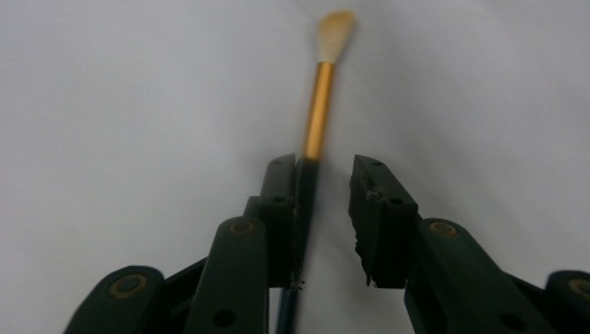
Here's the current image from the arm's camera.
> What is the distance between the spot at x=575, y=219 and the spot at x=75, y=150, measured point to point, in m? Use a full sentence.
The spot at x=575, y=219 and the spot at x=75, y=150 sit about 0.204 metres from each other.
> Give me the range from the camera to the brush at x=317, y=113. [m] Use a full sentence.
The range from the camera to the brush at x=317, y=113 is 0.115 metres.
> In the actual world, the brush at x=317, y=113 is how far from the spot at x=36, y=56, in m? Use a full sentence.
The actual distance between the brush at x=317, y=113 and the spot at x=36, y=56 is close to 0.109 metres.
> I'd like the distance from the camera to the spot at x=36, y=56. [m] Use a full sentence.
The spot at x=36, y=56 has a depth from the camera of 0.114 metres.
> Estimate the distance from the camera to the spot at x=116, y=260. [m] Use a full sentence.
The camera sees the spot at x=116, y=260 at a depth of 0.122 metres.
